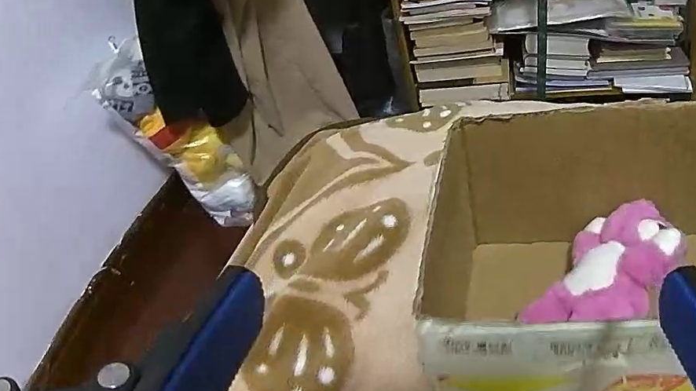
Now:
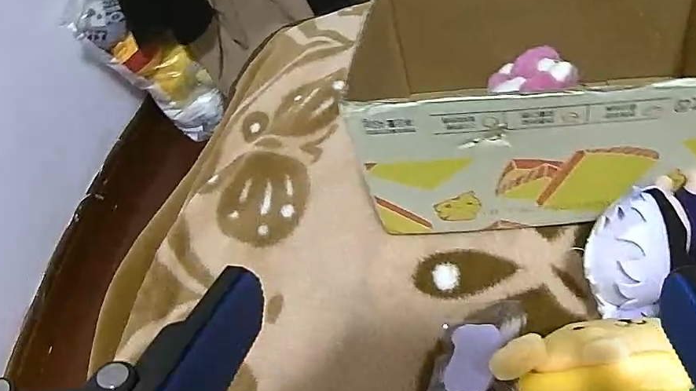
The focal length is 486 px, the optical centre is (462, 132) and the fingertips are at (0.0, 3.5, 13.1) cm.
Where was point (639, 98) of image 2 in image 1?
out of view
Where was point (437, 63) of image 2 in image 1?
[514, 218]
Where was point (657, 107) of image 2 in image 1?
out of view
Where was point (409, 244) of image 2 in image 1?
out of view
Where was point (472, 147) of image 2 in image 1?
[577, 368]
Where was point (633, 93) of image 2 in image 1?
out of view
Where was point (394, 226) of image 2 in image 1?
out of view
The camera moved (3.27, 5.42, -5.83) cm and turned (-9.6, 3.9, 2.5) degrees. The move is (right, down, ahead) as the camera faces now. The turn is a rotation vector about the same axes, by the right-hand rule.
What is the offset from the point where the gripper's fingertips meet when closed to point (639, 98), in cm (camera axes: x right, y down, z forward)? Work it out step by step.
Same point in image 1: out of view, so can't triangulate
Depth by eye ≈ 22.1 cm
Right of the camera ≈ 8.4 cm
Down from the camera ≈ -1.6 cm
From the fingertips = (right, down, depth) − fingertips = (8.4, -1.6, 22.1) − (0.0, 3.5, 13.1) = (8.4, -5.1, 9.0) cm
Would the fingertips close on that exact spot? no
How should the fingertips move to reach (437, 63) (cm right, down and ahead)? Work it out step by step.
Same point in image 1: (514, 218)
Lens distortion: small
With the camera's turn undone = (514, 218) rotated by (9.6, -3.9, -2.5) degrees = (482, 134)
Parallax in y = 134 − 63 = 71 px
Pixels from centre = 134 − 132 = 2 px
Depth = (focal length × move down − pixels from centre × move ahead) ÷ parallax = (486 × 5.42 − 2 × (-5.83)) ÷ 71 = (2634.12 − (-11.66)) ÷ 71 = 2645.78 ÷ 71 = 37.3 cm
Right of the camera = (x − centre x) × depth ÷ focal length = (437 − 462) × 37.3 ÷ 486 = -1.9 cm
Down from the camera = (y − centre y) × depth ÷ focal length = (63 − 132) × 37.3 ÷ 486 = -5.3 cm
From the fingertips = (right, down, depth) − fingertips = (-1.9, -5.3, 37.3) − (0.0, 3.5, 13.1) = (-1.9, -8.8, 24.2) cm
Would the fingertips close on that exact spot? no
